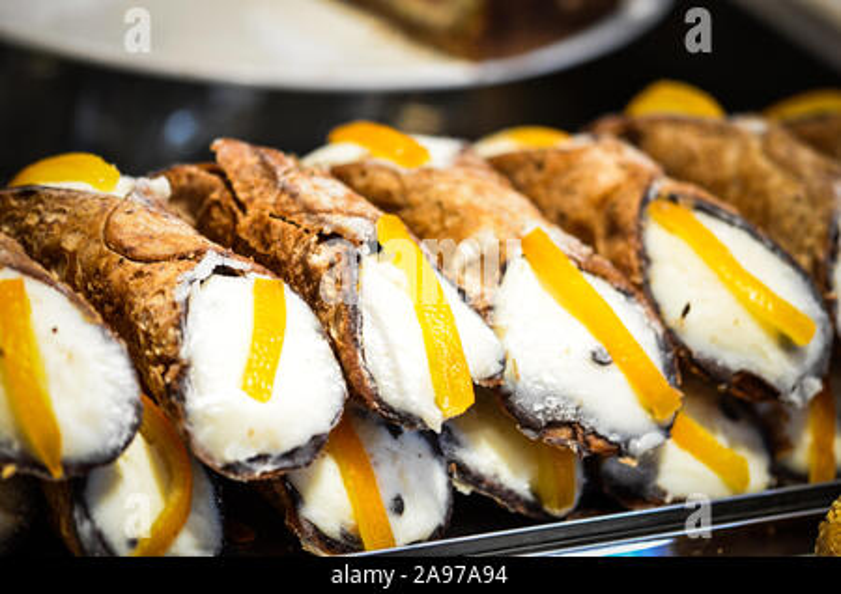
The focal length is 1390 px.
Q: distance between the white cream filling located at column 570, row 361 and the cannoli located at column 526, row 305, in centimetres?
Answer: 1.7 centimeters
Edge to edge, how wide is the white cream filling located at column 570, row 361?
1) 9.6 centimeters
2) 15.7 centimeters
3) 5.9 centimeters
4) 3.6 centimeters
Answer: 4)
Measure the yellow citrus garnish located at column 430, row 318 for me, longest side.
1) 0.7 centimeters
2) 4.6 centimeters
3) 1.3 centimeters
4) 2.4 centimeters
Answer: 2)
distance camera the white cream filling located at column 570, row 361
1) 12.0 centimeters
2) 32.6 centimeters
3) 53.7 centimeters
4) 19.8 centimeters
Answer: 2)
